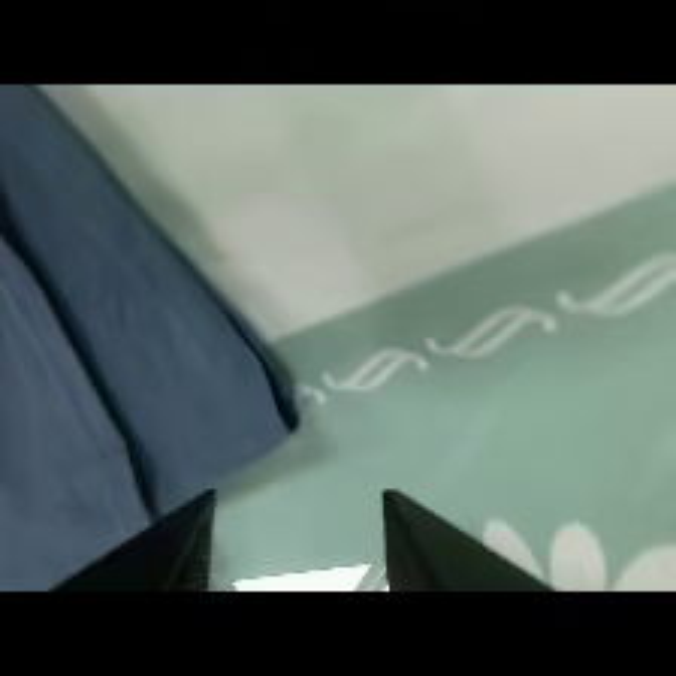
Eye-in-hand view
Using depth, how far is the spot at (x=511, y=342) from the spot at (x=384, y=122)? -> 6.8 cm
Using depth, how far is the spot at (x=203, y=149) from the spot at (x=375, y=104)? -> 5.7 cm
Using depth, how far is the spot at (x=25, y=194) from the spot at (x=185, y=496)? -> 13.3 cm
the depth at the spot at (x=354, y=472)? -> 23.9 cm
